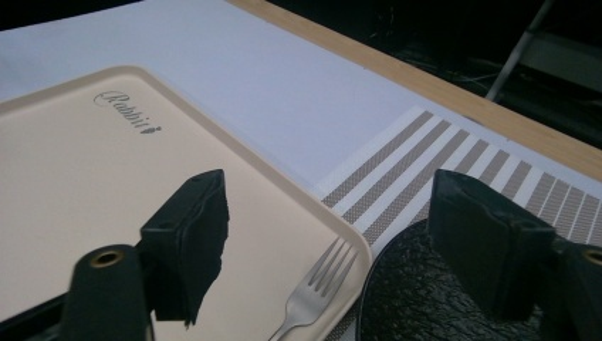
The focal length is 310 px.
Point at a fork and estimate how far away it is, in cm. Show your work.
Location: (313, 294)
Edge pixels: (298, 284), (327, 304)
Apparent size = sqrt((327 - 298)**2 + (304 - 284)**2) = 35 px
Actual size ~ 2.4 cm
Depth = focal length * actual size / apparent size = 310 * 2.4 / 35 = 21.3 cm
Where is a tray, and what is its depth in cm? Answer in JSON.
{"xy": [101, 157], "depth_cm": 28.5}
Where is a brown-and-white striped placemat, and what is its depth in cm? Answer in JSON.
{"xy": [375, 191], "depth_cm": 28.1}
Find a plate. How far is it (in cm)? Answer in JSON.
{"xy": [416, 306], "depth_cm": 20.0}
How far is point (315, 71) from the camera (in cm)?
41.8
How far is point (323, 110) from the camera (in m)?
0.360
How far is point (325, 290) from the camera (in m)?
0.215
